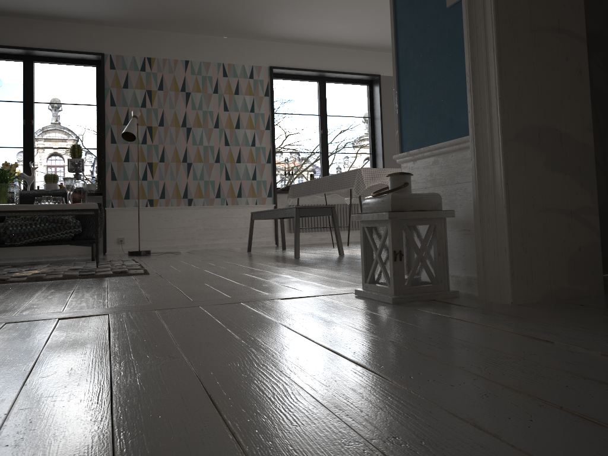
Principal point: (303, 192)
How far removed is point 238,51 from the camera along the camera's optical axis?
298 inches

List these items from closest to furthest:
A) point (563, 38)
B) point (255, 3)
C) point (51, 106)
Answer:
point (563, 38)
point (255, 3)
point (51, 106)

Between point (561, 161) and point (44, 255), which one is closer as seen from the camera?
point (561, 161)

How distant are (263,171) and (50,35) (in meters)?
3.27

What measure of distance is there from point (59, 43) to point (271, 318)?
635 cm

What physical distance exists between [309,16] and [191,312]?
5.73 meters

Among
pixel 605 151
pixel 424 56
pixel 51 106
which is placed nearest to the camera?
pixel 424 56

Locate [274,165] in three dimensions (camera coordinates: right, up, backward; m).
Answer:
(-0.42, 0.38, -7.59)

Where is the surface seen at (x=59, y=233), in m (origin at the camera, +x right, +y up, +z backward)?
(-2.32, -0.39, -4.97)

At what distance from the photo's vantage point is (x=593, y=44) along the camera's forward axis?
8.43ft

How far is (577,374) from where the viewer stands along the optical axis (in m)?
0.96

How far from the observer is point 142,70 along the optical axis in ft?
23.2

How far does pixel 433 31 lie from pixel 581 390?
5.42 ft

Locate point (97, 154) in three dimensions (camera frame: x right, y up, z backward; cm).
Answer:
(-274, 50, -697)

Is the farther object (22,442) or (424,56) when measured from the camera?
(424,56)

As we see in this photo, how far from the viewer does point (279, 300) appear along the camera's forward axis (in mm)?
2031

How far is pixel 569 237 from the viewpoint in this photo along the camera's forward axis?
185cm

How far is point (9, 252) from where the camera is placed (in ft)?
21.7

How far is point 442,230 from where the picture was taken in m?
1.96

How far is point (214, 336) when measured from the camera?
4.63 ft

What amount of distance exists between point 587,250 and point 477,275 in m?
0.41

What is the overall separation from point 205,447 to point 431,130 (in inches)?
68.9

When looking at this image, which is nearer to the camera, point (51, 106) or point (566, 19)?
point (566, 19)
